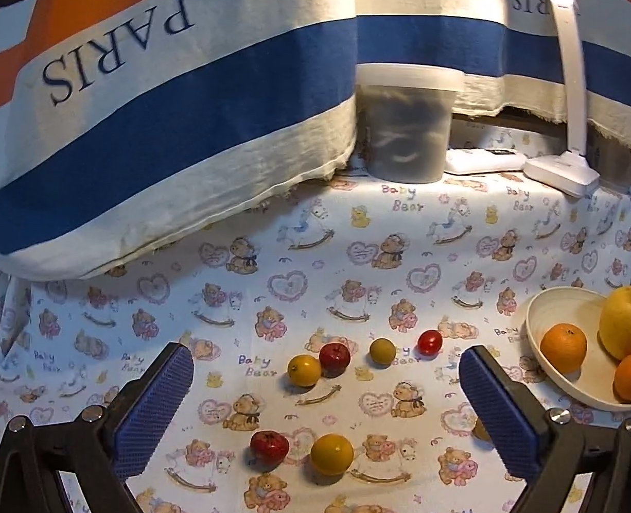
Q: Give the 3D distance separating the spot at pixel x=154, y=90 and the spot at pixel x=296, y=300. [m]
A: approx 0.218 meters
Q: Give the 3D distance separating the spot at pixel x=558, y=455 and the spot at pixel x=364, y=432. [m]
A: approx 0.188 meters
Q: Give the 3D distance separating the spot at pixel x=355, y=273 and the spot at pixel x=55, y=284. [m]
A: approx 0.327 meters
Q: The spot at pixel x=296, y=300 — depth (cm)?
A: 29.7 centimeters or so.
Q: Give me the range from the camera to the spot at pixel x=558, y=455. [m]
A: Approximately 0.044 meters.
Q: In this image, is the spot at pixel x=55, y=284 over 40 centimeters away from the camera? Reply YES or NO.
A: NO.
